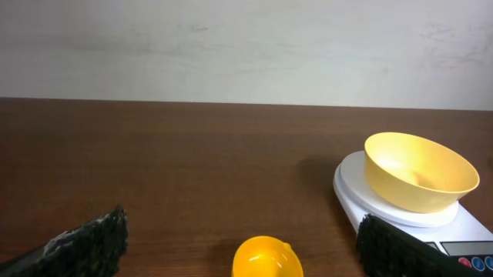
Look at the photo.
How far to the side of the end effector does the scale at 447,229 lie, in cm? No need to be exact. Just about 23 cm to the right.
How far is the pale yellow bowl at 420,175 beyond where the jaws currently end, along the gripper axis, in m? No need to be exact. 0.21 m ahead.
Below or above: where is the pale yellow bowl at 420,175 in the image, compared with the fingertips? In the image, the pale yellow bowl at 420,175 is above the fingertips.
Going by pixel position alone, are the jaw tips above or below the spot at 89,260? The jaw tips appear above the spot at 89,260 in the picture.
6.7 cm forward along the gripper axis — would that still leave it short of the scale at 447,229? yes
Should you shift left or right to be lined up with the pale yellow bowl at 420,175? It's right for the pale yellow bowl at 420,175.
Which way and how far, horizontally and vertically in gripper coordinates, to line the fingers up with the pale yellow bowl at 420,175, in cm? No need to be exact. It's 24 cm to the right and 12 cm down.
